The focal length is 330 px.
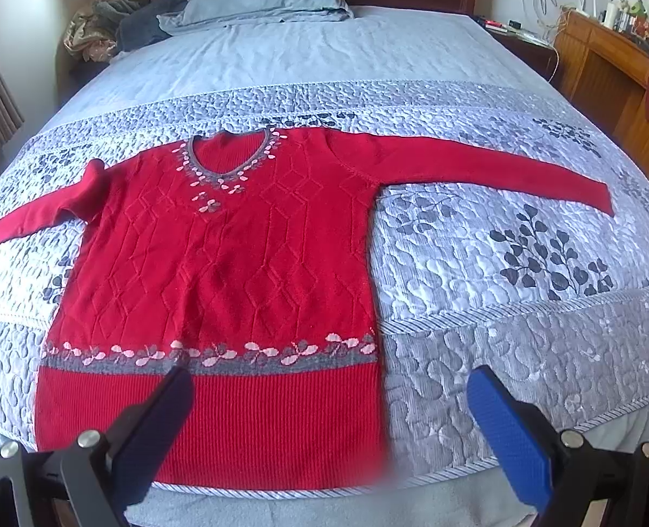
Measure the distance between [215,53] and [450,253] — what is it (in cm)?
101.8

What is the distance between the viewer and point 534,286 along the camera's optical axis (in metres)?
0.343

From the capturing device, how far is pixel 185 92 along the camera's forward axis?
74.2 centimetres

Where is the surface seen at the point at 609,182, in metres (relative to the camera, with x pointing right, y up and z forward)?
(0.558, 0.168, 0.462)

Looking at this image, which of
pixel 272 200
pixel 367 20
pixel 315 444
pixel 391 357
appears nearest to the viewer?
pixel 315 444

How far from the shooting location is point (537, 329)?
0.308 metres

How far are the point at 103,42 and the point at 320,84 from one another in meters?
1.470

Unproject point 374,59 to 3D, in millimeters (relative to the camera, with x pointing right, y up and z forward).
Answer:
(140, 590, 822)

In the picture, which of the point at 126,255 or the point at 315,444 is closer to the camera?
the point at 315,444

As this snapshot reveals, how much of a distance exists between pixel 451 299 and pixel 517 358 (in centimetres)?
9.7

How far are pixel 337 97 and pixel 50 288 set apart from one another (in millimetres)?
657

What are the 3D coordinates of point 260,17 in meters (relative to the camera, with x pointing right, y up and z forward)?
(-0.274, 1.055, 1.116)

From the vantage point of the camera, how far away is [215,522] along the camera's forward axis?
21.8 cm

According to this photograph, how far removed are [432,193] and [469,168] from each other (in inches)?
3.77

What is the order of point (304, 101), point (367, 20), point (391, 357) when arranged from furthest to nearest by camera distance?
point (367, 20) > point (304, 101) > point (391, 357)

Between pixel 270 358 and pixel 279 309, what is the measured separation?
0.055m

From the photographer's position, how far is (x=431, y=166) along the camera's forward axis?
486 millimetres

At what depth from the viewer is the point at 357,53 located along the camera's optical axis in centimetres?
85.3

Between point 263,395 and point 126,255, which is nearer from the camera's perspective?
point 263,395

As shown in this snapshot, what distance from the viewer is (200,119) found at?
25.24 inches

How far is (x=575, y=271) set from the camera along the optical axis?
351mm

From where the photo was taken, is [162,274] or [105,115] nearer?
[162,274]

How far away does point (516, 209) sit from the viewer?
423mm
